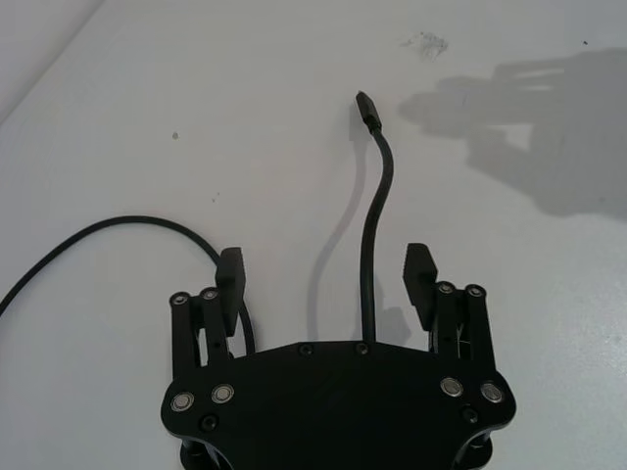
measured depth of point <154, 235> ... 277 millimeters.
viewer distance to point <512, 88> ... 262 millimeters.
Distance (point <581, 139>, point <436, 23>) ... 135 millimeters.
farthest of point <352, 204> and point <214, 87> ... Point <214, 87>.
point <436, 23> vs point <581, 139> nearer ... Point <581, 139>.
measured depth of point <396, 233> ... 243 millimeters.
